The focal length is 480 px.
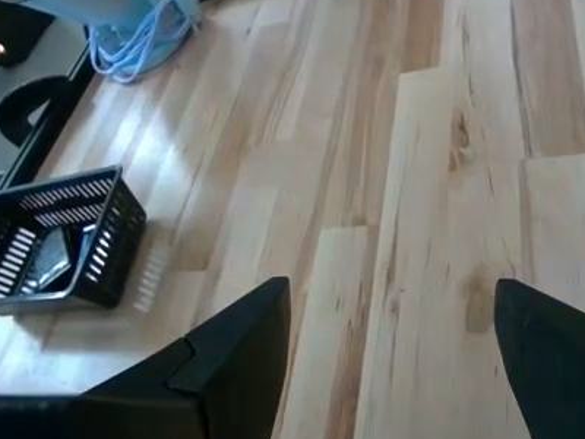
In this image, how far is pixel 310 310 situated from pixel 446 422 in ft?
0.352

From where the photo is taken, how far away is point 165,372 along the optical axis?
6.7 centimetres

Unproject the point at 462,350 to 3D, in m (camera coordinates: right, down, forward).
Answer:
(0.092, 0.071, 0.247)

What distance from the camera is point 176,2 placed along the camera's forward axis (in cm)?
53.9

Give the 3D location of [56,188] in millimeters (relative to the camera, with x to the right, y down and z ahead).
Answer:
(-199, -27, 425)

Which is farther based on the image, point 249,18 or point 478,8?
point 249,18

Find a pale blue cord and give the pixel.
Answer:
[145, 29]

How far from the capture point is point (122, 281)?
38.9cm

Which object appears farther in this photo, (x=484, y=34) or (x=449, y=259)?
(x=484, y=34)

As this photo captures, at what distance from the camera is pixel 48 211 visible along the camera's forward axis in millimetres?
453

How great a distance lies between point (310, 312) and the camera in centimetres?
30.3

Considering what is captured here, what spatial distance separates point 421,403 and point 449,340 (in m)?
0.037

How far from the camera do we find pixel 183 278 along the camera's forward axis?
370mm

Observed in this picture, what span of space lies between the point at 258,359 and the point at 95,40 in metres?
0.604

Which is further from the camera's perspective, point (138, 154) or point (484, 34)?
point (138, 154)

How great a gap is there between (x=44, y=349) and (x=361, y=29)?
385 mm

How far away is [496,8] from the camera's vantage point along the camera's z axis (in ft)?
1.232

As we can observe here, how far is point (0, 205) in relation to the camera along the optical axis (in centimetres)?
46.0
